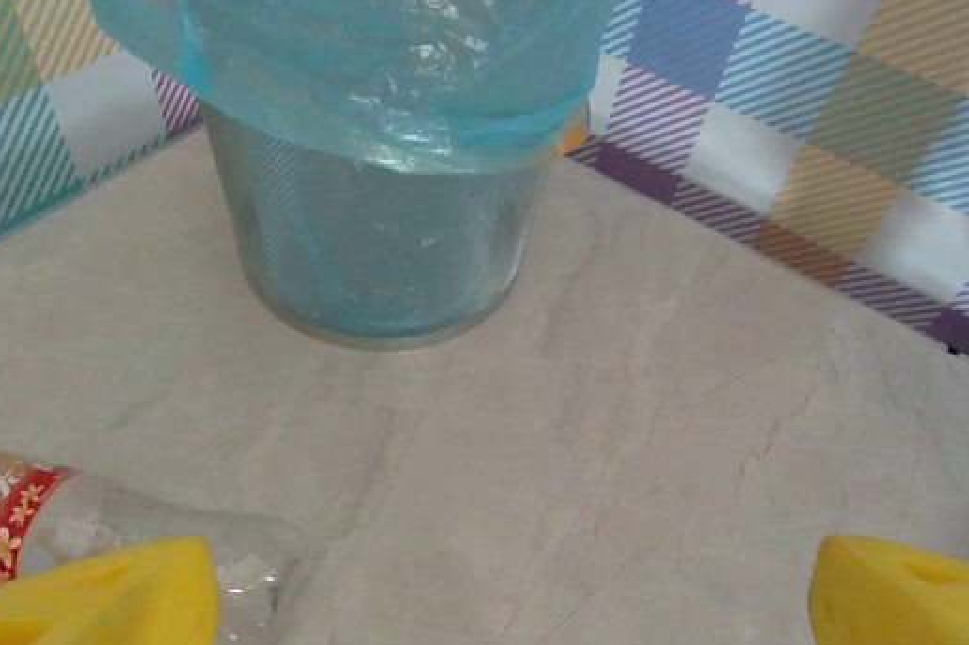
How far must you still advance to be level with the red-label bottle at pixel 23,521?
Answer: 0.192 m
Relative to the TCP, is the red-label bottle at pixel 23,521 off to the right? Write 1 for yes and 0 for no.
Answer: 0
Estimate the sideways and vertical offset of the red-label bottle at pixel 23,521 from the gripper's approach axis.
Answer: left by 0.226 m, down by 0.170 m
